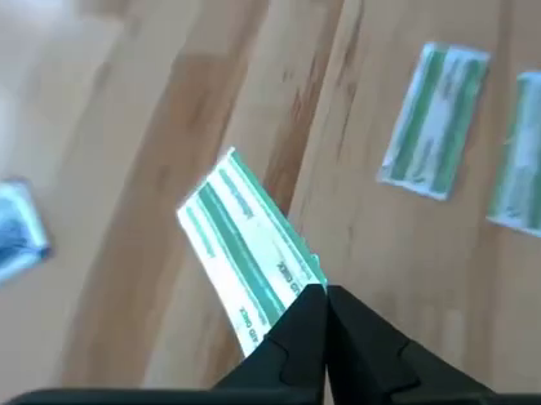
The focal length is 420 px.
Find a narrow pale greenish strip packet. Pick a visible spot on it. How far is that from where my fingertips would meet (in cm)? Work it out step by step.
Where the fingertips would meet: pixel (330, 310), depth ≈ 11.0 cm
Narrow pale greenish strip packet: pixel (422, 159), depth ≈ 20.7 cm
Forward = object depth - fingertip depth = 20.7 - 11.0 = 9.7 cm
Right of the fingertips ≈ 5.5 cm
Down from the fingertips ≈ -5.8 cm
Straight-line distance = sqrt(forward^2 + right^2 + down^2) = sqrt(9.7^2 + 5.5^2 + (-5.8)^2) = 12.6 cm
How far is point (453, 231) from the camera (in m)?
0.194
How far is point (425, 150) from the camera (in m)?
0.209
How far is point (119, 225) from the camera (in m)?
0.211
